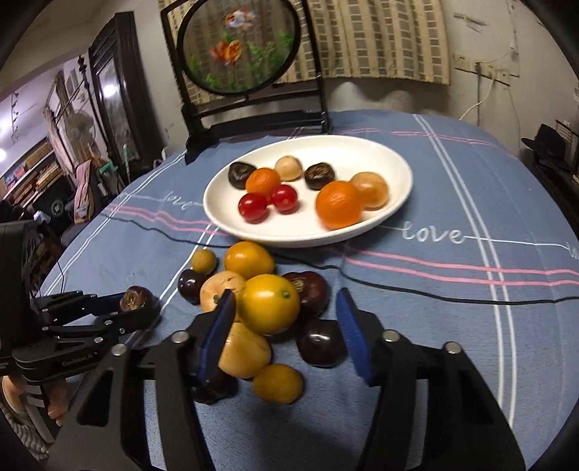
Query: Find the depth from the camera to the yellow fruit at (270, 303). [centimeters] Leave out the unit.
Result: 11.6
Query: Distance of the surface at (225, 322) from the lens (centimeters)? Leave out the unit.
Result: 9.4
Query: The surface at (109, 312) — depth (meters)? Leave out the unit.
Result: 0.162
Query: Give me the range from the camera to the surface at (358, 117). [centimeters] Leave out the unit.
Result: 48.5
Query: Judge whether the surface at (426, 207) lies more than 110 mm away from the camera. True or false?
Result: True
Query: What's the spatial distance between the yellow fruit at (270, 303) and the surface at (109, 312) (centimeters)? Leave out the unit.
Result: 18.0
